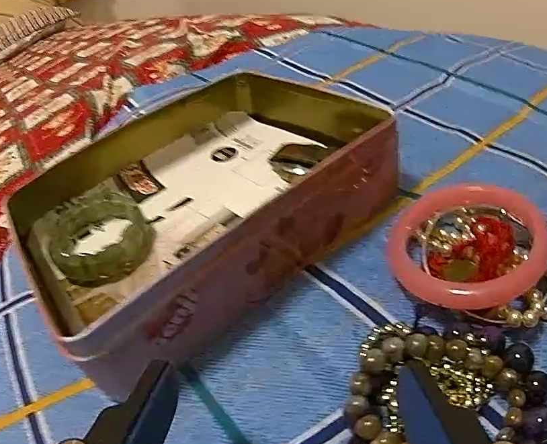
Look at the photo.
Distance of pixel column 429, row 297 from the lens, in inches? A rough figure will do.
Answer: Around 6 inches.
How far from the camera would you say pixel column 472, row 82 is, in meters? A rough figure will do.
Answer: It's roughly 0.31 meters from the lens.
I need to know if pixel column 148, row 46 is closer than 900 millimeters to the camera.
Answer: Yep
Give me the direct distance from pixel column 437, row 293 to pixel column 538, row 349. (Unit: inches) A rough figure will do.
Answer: Looks like 2 inches.
